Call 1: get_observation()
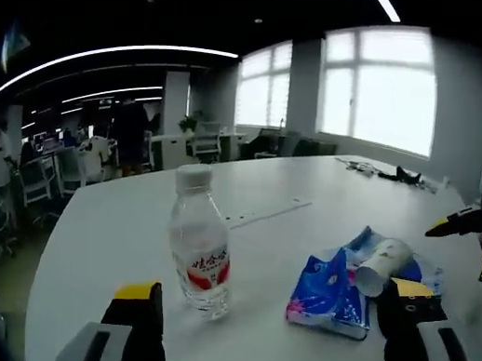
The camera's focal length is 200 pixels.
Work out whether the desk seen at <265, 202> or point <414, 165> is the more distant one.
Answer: Point <414, 165>.
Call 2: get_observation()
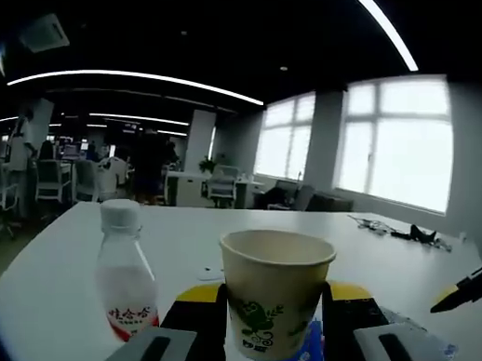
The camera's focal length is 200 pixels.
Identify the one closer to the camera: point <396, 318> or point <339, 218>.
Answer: Point <396, 318>.
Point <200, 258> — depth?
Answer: 42 cm.
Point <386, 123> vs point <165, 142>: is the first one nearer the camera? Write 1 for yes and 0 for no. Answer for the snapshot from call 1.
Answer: 1
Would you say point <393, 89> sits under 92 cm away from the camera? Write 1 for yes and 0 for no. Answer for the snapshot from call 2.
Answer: 0
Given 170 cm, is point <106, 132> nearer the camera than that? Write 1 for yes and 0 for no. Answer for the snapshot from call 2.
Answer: 0
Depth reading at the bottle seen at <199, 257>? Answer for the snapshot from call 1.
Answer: 16 cm.
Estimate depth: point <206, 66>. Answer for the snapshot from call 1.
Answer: 492 cm.
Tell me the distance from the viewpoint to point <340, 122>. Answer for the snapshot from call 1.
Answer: 248 cm.
